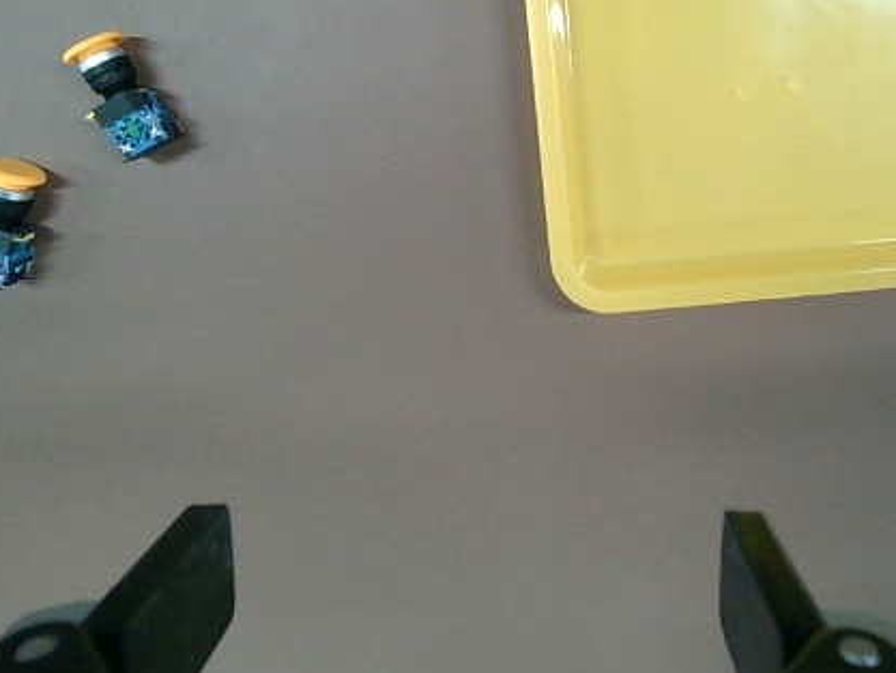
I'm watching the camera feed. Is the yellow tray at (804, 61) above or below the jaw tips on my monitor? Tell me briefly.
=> In the picture, the yellow tray at (804, 61) is above the jaw tips.
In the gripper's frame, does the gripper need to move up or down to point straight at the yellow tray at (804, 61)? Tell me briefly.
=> It's up.
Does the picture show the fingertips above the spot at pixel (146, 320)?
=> No.
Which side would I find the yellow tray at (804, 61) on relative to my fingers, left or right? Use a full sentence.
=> In this image, the yellow tray at (804, 61) sits on the gripper's right.
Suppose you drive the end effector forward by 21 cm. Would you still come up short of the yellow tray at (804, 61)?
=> yes
